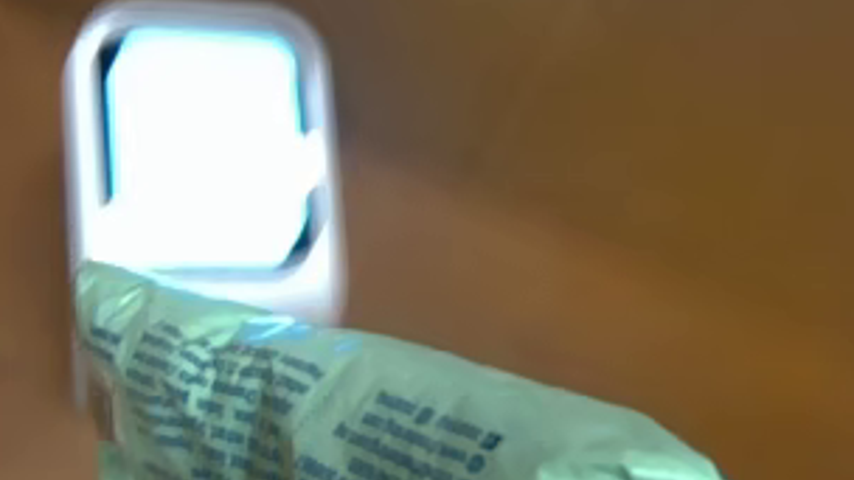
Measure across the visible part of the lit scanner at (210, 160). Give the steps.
True size ≈ 9.3 cm
Edge pixels: (65, 164), (334, 157)
Size in pixels = √((334 - 65)² + (164 - 157)²) = 269 px
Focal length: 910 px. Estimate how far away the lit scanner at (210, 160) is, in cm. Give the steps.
Depth = focal length · true size / size in pixels = 910 · 9.3 / 269 = 31.5 cm
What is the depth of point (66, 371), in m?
0.347
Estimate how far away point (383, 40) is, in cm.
40.3
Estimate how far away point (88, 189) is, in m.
0.298
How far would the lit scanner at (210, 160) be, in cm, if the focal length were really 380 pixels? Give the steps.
Depth = focal length · true size / size in pixels = 380 · 9.3 / 269 = 13.1 cm
